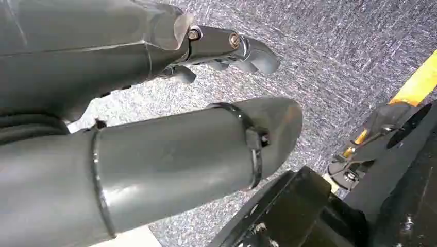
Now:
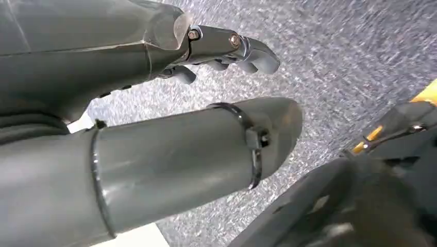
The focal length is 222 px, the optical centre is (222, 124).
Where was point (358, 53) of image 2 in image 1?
[335, 64]
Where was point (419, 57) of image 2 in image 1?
[389, 62]
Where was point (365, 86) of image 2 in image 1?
[346, 93]
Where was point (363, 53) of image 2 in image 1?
[339, 63]
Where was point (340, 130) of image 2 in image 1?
[330, 137]
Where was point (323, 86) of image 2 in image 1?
[307, 97]
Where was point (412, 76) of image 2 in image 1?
[386, 80]
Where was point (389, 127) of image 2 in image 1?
[372, 129]
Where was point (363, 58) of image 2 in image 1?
[340, 68]
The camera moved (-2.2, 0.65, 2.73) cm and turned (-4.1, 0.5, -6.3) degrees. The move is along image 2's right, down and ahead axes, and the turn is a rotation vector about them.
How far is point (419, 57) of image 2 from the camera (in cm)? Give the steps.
Match in image 1: (389, 62)
Lens distortion: small
With the camera's turn undone = (389, 62) rotated by (4.1, -0.5, 6.3) degrees = (396, 64)
Disparity in x = 396 - 419 = -23 px
Pixels from centre = 396 - 222 = 174 px
Depth = (focal length · move right - pixels from centre · move ahead) / disparity = (222 · (-2.2) - 174 · 2.73) / (-23) = (-488.4 - 475.02) / (-23) = -963.42 / (-23) = 41.9 cm
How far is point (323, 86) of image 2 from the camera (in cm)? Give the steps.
Match in image 1: (307, 97)
Lens distortion: small
With the camera's turn undone = (307, 97) rotated by (4.1, -0.5, 6.3) degrees = (309, 90)
Disparity in x = 309 - 323 = -14 px
Pixels from centre = 309 - 222 = 87 px
Depth = (focal length · move right - pixels from centre · move ahead) / disparity = (222 · (-2.2) - 87 · 2.73) / (-14) = (-488.4 - 237.51) / (-14) = -725.91 / (-14) = 51.9 cm
